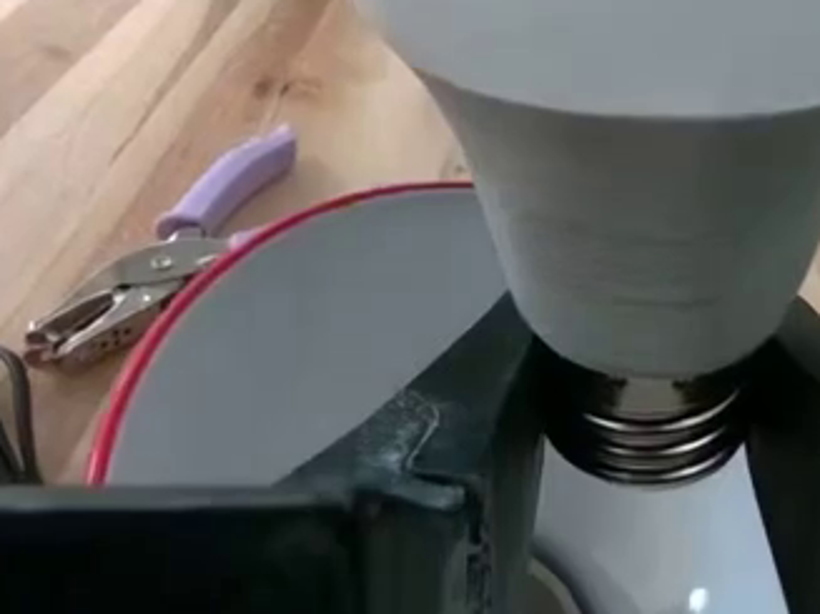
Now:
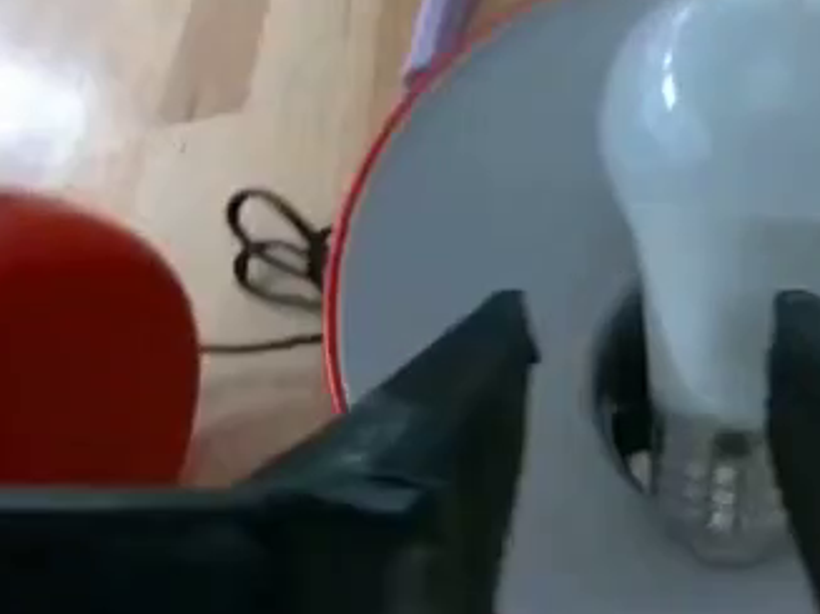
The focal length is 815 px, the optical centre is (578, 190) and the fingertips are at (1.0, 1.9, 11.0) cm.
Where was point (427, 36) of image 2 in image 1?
[207, 193]
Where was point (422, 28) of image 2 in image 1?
[205, 184]
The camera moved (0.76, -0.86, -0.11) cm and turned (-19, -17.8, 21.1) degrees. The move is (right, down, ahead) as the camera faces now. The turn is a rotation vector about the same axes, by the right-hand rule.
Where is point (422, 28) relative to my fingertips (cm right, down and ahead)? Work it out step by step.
Match in image 1: (205, 184)
Lens distortion: small, but the shift is too small to rely on once the turn is undone
Depth by eye: about 33.9 cm
Right of the camera = (x - centre x) * depth / focal length = (422 - 578) * 33.9 / 815 = -6.5 cm
Down from the camera = (y - centre y) * depth / focal length = (28 - 190) * 33.9 / 815 = -6.7 cm
From the fingertips = (right, down, depth) - fingertips = (-6.5, -6.7, 33.9) - (1.0, 1.9, 11.0) = (-7.5, -8.6, 22.9) cm
Between the fingers? no
